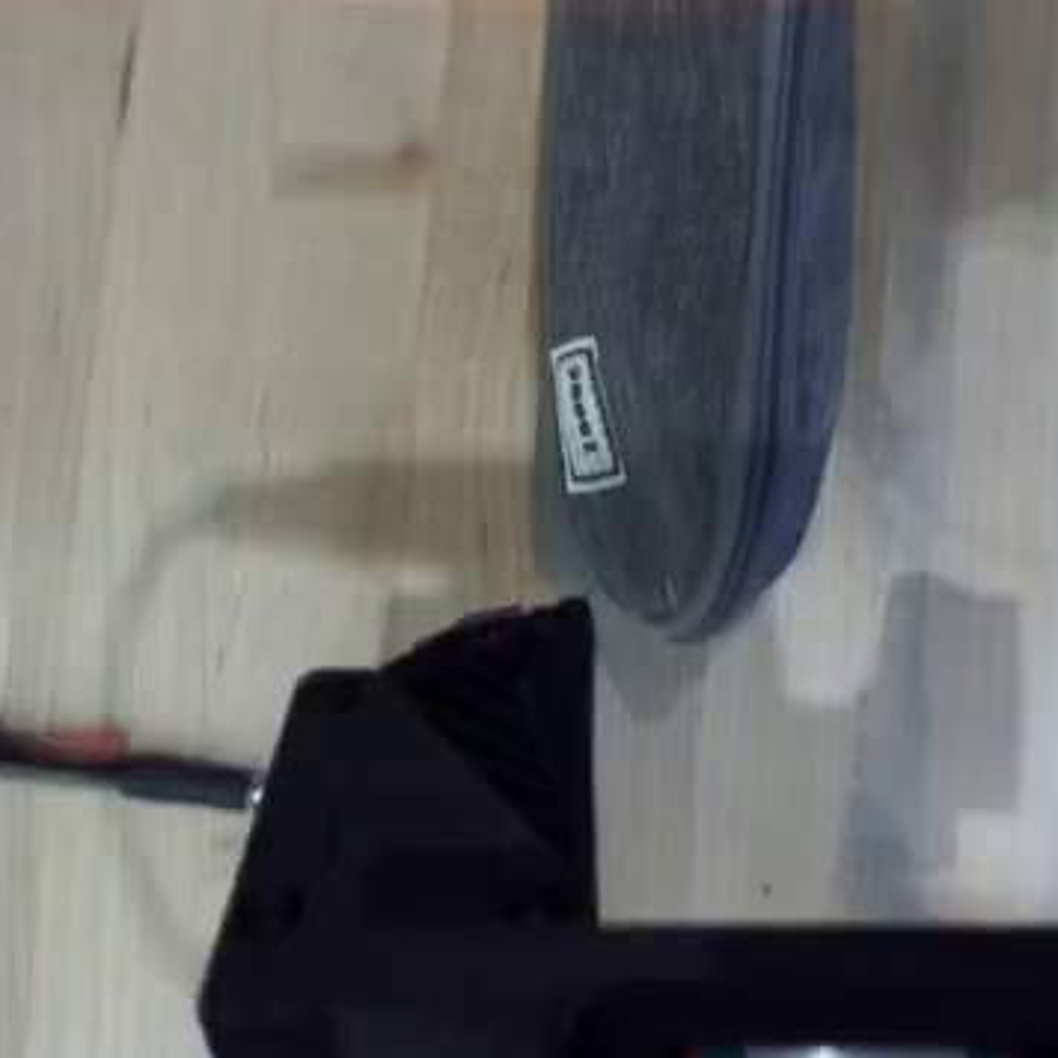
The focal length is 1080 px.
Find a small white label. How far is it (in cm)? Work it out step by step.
Pixel: (595, 465)
Opposite edges: (568, 343), (597, 492)
Size in the image = √((597 − 568)² + (492 − 343)²) = 152 px
True size ≈ 3.8 cm
Depth = focal length × true size / size in the image = 1080 × 3.8 / 152 = 27.0 cm
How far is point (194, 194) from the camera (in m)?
0.313
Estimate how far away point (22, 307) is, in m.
0.309
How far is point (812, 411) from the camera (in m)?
0.238
